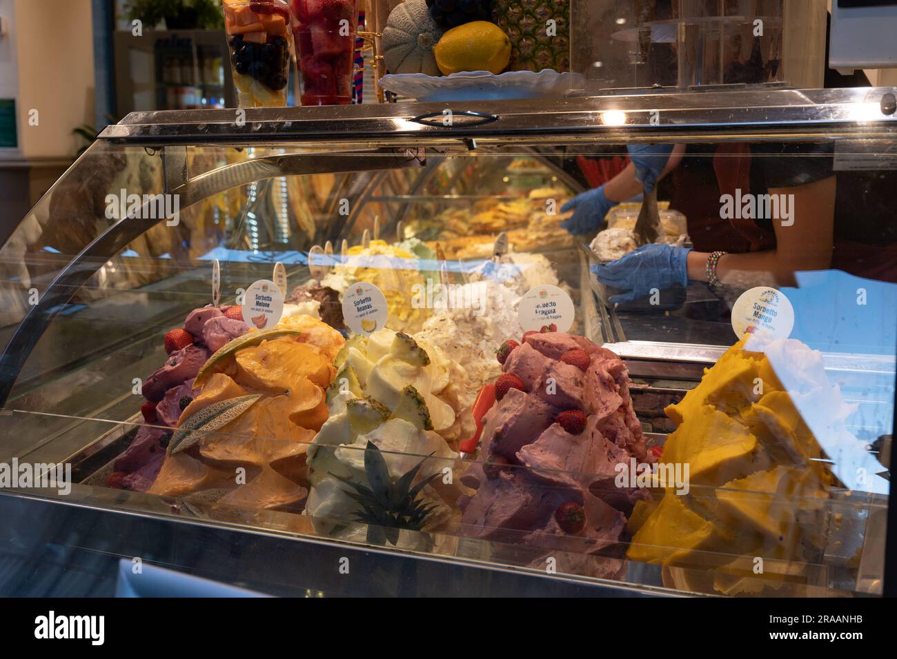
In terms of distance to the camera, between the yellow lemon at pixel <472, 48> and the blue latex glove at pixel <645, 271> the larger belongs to the blue latex glove.
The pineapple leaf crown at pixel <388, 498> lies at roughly 1.19 m from the camera.
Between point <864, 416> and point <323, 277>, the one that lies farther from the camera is point <323, 277>.
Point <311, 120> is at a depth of 1.25 m.
